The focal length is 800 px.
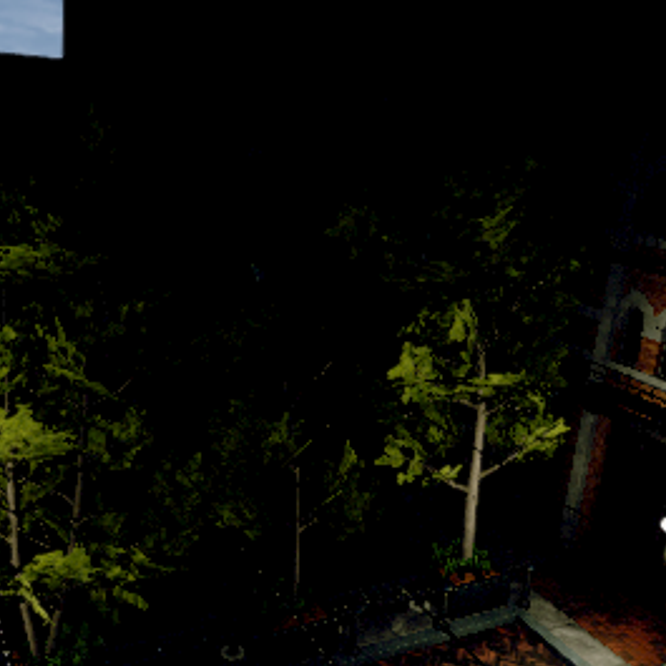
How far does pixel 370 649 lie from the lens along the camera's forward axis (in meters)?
13.1

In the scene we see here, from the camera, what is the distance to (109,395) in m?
9.79

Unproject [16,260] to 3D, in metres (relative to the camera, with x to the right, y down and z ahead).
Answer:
(-3.42, -0.75, 8.71)

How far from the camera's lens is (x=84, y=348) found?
398 inches

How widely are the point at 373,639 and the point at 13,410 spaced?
287 inches

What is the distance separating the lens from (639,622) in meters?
14.6

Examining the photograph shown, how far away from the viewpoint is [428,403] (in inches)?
539

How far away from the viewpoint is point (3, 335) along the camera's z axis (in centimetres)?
858

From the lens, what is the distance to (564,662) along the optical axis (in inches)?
529

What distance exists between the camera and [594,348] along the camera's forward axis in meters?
16.2

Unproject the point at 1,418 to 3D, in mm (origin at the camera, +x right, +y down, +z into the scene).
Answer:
(-3575, 949, 8606)

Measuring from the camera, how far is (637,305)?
1539 centimetres

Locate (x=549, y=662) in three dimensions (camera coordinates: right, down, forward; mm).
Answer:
(3693, 5665, 13453)
